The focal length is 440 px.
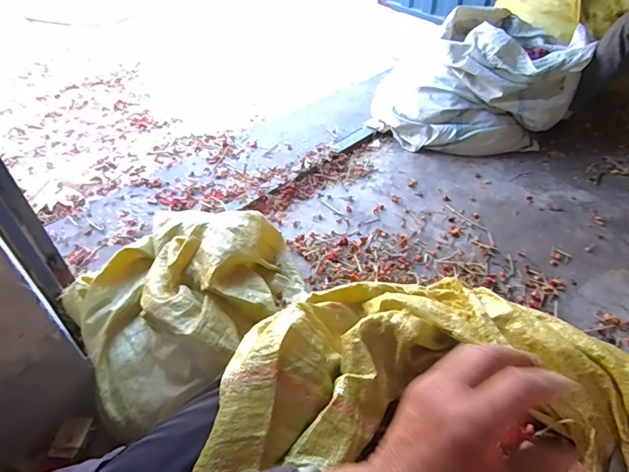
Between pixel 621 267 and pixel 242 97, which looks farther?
pixel 242 97

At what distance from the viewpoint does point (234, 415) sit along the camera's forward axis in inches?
17.45

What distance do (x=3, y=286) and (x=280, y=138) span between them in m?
1.18

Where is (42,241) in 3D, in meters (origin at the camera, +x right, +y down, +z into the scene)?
(-0.636, 0.013, 1.067)

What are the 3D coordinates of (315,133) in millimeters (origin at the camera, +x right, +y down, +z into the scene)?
(7, -408, 1722)

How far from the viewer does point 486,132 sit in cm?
153.0

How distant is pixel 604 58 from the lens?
4.552 feet

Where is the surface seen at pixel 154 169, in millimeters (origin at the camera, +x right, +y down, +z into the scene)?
(-579, -244, 1627)

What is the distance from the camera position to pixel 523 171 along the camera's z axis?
5.009 feet

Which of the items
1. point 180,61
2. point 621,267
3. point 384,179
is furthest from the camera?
point 180,61

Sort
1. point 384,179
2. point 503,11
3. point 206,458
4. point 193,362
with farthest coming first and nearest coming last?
point 503,11 → point 384,179 → point 193,362 → point 206,458

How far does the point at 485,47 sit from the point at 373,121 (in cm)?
47.7

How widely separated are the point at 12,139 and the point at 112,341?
4.537 ft

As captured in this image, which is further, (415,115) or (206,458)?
(415,115)

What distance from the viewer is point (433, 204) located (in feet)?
4.63

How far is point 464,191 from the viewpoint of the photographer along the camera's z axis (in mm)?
1463

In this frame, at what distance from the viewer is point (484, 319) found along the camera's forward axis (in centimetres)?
55.0

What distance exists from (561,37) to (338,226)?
3.827ft

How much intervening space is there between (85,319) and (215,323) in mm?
310

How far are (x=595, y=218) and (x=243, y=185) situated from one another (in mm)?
1148

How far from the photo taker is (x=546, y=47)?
1.61 m

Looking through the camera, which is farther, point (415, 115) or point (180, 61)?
point (180, 61)

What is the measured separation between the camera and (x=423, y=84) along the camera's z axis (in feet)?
5.08
